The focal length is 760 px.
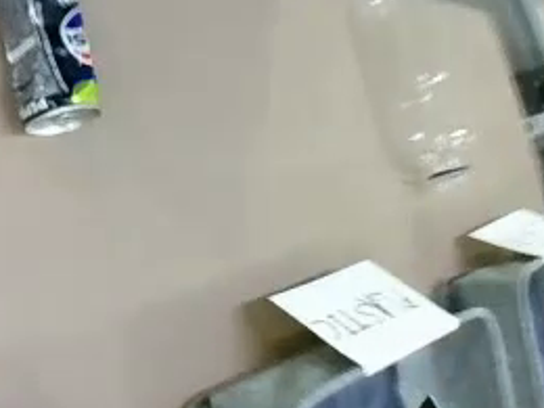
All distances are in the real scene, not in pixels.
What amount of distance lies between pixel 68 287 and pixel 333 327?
19.0 centimetres

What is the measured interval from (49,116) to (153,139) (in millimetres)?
111

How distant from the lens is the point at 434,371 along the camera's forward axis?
670mm

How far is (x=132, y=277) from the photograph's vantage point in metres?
0.51

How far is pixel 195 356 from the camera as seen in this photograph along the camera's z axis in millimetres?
534

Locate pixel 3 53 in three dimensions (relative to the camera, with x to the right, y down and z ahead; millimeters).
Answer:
(-179, -104, 484)

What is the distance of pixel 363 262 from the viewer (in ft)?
2.08

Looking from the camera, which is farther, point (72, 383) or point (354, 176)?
point (354, 176)

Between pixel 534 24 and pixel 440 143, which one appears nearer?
pixel 440 143

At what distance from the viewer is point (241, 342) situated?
1.861 feet

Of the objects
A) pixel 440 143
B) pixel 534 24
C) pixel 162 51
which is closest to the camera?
pixel 162 51

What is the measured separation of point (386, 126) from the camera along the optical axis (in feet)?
2.56

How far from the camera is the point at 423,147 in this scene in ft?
2.70

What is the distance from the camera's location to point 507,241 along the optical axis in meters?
0.79

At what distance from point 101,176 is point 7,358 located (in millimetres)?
146

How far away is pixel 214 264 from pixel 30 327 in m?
0.16

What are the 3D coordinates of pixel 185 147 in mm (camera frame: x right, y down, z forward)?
(-66, -43, 576)

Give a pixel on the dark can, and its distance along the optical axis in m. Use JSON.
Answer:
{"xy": [47, 44], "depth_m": 0.462}
